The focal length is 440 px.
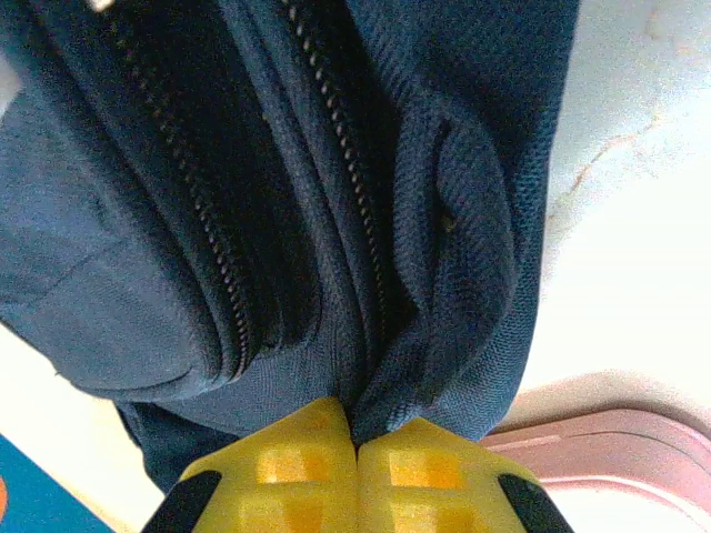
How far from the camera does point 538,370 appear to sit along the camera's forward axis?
142 mm

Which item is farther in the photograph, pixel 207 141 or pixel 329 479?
pixel 207 141

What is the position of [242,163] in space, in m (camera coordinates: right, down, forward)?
(-0.027, -0.025, 0.108)

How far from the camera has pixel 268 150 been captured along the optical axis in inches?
4.10

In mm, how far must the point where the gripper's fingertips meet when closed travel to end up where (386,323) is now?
27

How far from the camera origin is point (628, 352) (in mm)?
119

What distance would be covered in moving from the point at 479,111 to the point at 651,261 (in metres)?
0.056

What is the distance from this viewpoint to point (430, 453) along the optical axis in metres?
0.071

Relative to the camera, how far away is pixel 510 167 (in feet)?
0.288

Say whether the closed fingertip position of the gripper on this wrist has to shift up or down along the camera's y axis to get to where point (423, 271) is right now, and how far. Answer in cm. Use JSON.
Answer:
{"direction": "up", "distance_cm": 3.3}

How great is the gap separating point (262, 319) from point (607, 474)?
0.338ft

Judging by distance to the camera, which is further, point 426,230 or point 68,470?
point 68,470

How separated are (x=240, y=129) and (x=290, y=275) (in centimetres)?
4.1

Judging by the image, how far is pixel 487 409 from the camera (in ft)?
0.412

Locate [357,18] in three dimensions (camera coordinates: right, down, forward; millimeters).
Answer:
(1, -47, 82)

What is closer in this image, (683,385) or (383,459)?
(383,459)

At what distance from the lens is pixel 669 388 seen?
119 mm

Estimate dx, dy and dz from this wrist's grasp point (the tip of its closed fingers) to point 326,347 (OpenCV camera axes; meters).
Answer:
(-0.009, -0.011, 0.031)

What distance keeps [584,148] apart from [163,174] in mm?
94

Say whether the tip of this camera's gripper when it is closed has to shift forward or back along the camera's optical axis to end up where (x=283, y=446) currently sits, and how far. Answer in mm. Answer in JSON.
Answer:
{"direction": "back", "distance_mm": 22}

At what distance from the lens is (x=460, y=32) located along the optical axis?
0.079m

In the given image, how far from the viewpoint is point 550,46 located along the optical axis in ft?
0.258

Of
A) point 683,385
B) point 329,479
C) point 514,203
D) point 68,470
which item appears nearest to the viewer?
point 329,479

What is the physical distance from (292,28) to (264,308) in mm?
72

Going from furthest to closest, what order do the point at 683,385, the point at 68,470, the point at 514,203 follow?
the point at 68,470 → the point at 683,385 → the point at 514,203

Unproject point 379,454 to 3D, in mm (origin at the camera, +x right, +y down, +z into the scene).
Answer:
(4, 30, 69)

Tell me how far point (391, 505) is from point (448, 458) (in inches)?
0.64
